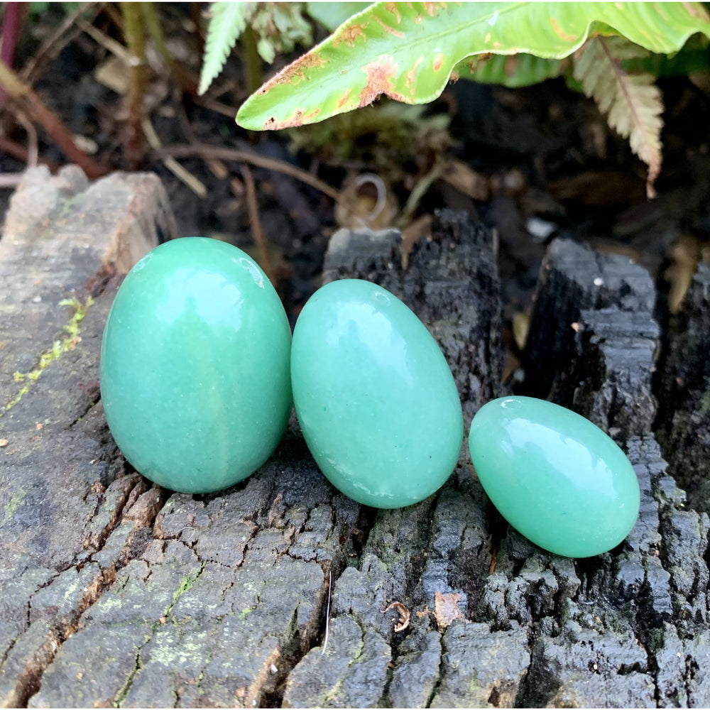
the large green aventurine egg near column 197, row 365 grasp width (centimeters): 3
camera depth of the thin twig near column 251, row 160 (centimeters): 30
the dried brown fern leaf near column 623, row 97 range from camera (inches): 9
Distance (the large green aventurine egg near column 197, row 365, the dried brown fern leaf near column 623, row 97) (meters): 0.12
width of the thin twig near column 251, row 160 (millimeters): 3
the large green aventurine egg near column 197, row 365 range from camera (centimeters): 18
